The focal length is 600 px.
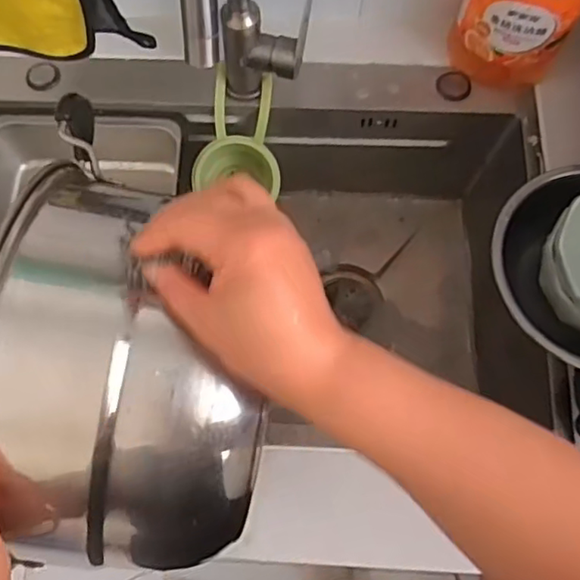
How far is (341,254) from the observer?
862 mm

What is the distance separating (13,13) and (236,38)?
0.709 ft

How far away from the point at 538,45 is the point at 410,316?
362mm

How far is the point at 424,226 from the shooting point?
0.859m

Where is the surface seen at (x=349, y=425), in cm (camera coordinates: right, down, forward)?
(3.0, 6.9, 31.3)

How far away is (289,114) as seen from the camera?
694 mm

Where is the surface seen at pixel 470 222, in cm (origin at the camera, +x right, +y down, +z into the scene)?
(25.1, -9.4, 84.9)

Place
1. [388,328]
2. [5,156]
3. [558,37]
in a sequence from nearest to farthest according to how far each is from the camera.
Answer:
[558,37] → [5,156] → [388,328]

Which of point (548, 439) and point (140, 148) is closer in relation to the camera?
point (548, 439)

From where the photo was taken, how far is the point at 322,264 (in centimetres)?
85.6

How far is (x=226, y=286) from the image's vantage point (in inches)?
11.68

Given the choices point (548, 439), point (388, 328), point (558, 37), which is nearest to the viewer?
point (548, 439)

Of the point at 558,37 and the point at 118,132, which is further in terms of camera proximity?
the point at 118,132

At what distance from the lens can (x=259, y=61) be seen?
0.630 m

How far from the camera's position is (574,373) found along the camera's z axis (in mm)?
583

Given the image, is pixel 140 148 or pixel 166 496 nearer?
pixel 166 496

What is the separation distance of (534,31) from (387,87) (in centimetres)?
16.1

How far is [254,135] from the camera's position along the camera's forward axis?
0.716 meters

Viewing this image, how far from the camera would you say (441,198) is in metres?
0.893

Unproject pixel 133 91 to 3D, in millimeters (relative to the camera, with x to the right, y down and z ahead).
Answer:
(-189, -239, 713)

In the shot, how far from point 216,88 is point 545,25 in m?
0.352

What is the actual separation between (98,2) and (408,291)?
0.529 meters

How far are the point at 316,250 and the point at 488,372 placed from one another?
11.12 inches
